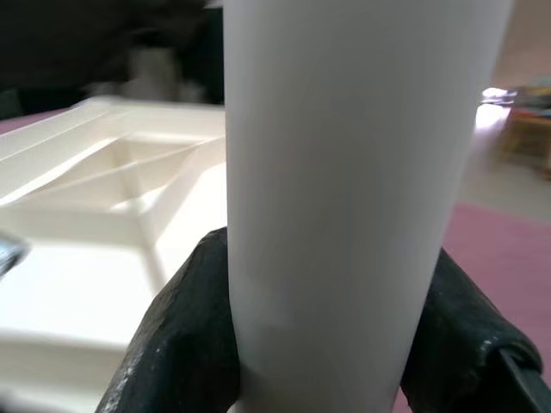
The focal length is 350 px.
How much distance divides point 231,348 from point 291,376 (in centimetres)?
1.1

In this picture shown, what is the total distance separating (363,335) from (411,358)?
1.5 cm

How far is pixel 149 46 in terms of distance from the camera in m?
0.868

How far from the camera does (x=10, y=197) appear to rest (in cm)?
26.9

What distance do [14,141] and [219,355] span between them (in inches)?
13.71

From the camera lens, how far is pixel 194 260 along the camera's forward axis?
0.223ft

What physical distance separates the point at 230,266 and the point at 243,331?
0.011m

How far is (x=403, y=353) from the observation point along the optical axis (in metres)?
0.061

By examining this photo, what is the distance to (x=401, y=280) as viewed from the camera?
5.4 centimetres

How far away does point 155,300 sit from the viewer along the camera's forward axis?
0.062 meters

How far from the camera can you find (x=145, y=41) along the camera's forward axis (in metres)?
0.863

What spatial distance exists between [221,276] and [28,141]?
34.1 centimetres

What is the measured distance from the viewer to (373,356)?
5.7 centimetres

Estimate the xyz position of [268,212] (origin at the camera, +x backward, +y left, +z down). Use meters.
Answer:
(-0.053, 0.001, 0.002)

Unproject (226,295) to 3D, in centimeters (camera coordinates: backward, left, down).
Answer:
(-6.1, 0.9, 1.7)

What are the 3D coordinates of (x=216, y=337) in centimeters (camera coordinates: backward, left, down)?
(-5.6, 1.0, 2.2)

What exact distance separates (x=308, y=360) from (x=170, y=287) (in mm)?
27

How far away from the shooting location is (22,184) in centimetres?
28.5
